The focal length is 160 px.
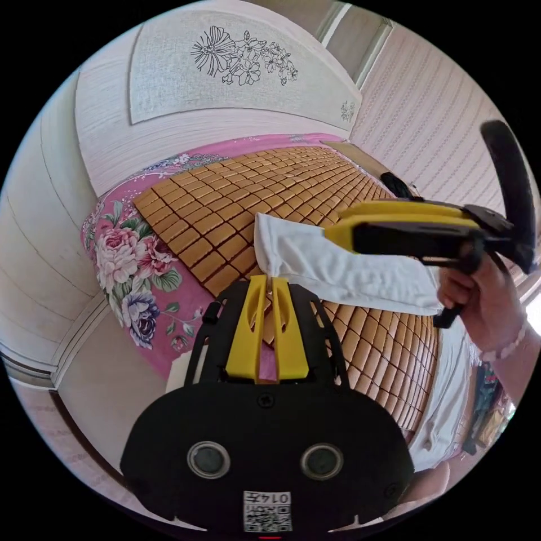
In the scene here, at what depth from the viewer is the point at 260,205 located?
0.26m

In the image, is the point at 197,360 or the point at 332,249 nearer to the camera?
the point at 197,360

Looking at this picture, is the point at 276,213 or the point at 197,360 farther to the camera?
the point at 276,213

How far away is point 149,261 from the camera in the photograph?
17.1 centimetres

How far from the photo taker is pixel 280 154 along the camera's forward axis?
415mm

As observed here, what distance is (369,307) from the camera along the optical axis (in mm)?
219

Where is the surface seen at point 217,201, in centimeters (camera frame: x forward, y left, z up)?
(23.7, 9.1, 12.3)

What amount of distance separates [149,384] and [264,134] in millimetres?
781

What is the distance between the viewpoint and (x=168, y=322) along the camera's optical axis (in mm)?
149

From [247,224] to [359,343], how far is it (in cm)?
23.8

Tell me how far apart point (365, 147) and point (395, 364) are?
1.95 meters

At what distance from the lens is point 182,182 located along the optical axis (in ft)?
0.80

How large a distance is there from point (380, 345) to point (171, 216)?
0.38m

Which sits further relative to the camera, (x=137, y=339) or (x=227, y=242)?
(x=227, y=242)

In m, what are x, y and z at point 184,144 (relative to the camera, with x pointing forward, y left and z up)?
(0.288, 0.227, 0.339)

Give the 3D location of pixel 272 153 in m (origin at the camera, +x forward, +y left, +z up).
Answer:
(0.402, -0.001, 0.373)

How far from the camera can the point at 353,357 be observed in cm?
17.8

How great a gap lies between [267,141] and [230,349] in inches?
26.01

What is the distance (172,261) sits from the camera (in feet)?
0.58

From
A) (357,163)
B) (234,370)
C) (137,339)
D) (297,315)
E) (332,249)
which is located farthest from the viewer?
(357,163)

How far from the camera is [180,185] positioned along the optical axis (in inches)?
9.36

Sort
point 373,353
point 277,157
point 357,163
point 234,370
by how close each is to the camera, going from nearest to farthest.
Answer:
point 234,370 → point 373,353 → point 277,157 → point 357,163

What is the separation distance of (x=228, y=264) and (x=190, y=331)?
0.09 meters
